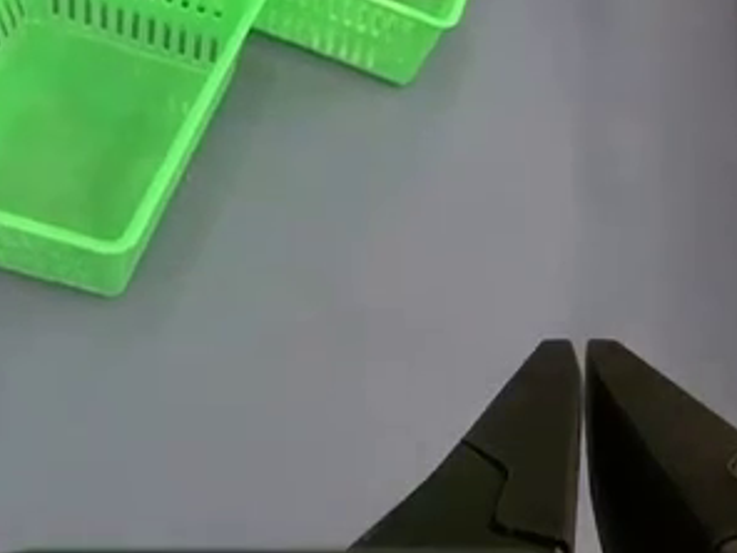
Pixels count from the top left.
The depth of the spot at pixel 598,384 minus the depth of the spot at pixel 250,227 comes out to -26.1 cm.
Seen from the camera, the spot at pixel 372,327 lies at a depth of 33.4 cm.
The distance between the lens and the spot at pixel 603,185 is 39.6 cm.
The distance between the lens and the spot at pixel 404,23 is 36.8 cm.
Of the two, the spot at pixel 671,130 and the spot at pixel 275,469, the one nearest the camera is the spot at pixel 275,469.
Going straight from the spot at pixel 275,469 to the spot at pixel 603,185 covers 21.1 cm.
